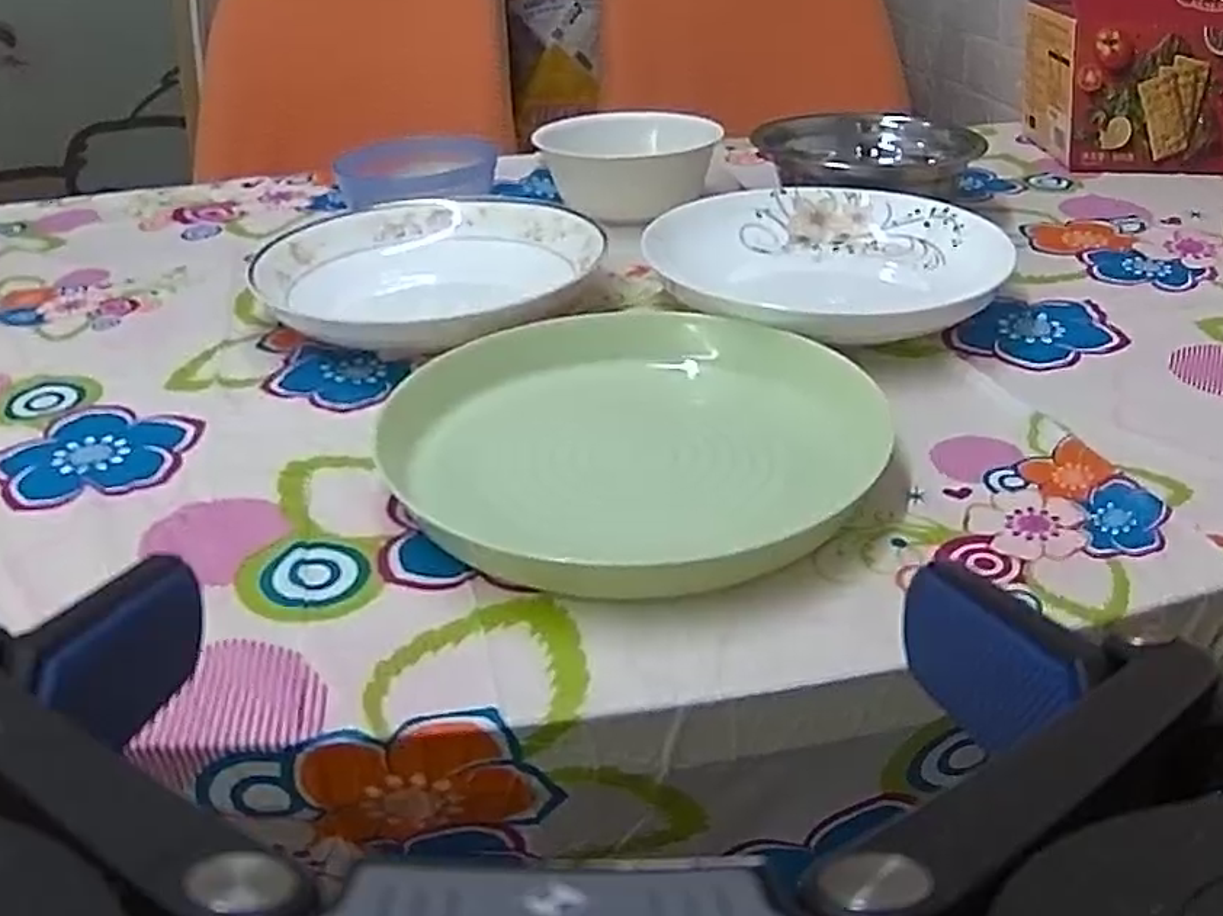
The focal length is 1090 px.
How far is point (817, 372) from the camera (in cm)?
40.6
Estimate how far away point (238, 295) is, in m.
0.557
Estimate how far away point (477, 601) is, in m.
0.309
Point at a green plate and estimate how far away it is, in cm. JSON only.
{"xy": [636, 450], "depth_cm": 38.9}
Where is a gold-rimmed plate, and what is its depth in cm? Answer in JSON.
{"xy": [423, 266], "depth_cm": 56.2}
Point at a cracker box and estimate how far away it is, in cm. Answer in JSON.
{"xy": [1174, 77], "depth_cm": 66.7}
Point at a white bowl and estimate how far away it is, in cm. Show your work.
Pixel: (631, 160)
Endpoints: (548, 170), (709, 170)
Span in the image = 709 - 548 = 161 px
Real span ≈ 9.3 cm
Distance = focal length · real span / span in the image = 1090 · 9.3 / 161 = 63.0 cm
